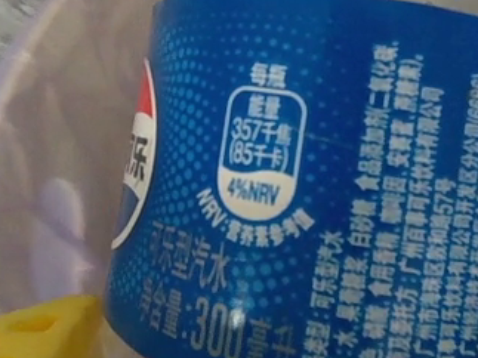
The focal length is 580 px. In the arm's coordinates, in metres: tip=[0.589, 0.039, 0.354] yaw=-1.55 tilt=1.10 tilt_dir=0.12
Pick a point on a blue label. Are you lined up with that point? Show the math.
Blue label: pixel (317, 259)
Spot straight below the gripper: (261, 315)
Offset right in the picture ≈ 0.014 m
Offset up in the picture ≈ -0.007 m (as if seen from straight overhead; perspective puts the point's pixel above the landing spot)
Picture right, in the arm's axes = (cos(yaw), sin(yaw)) = (cos(-1.55), sin(-1.55)) = (0.021, -1.000)
Picture up, in the arm's axes = (-sin(yaw), cos(yaw)) = (1.000, 0.021)
Move = offset right × picture right + offset up × picture up = 0.014 × (0.021, -1.000) + (-0.007) × (1.000, 0.021) = (-0.007, -0.014) m
Goal = tip + move = (0.589, 0.039) + (-0.007, -0.014) = (0.582, 0.025) m
Length of the move = √((-0.007)² + (-0.014)²) = 0.016 m
Lined up (within 0.02 m)? 0.016 < 0.02, so yes
